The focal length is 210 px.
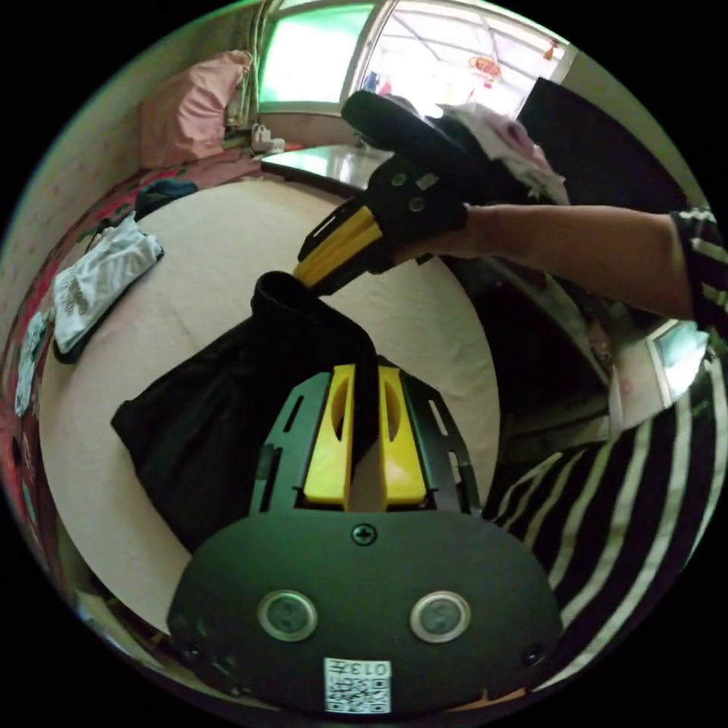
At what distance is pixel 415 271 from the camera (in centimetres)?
49.0

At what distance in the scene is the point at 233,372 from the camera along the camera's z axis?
284 millimetres

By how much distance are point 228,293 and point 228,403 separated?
0.220 metres

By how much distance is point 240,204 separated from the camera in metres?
0.461

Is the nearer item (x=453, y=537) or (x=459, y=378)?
(x=453, y=537)

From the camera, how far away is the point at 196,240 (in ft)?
1.235

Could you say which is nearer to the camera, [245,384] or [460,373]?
[245,384]

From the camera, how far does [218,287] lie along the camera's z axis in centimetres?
34.3

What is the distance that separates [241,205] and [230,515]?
75.9cm

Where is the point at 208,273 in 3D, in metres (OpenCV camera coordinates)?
(-0.341, -0.206, 0.349)

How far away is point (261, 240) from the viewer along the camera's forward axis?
0.414 m

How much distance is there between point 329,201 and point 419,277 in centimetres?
40.4

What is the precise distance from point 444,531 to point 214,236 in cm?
65.8

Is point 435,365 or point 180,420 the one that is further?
point 435,365

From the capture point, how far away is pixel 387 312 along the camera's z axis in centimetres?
41.2

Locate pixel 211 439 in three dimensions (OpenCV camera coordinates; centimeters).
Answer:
(-21.9, 9.7, 24.1)

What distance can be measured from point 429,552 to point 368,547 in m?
0.016

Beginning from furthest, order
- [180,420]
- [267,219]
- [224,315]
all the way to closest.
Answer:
[267,219]
[224,315]
[180,420]

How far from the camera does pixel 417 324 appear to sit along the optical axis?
1.376ft

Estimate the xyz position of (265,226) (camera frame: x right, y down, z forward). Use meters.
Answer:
(-0.267, -0.371, 0.438)

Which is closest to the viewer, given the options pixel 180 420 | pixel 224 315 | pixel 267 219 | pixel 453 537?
pixel 453 537

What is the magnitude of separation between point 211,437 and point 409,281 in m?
0.490

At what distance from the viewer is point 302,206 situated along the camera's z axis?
19.80 inches
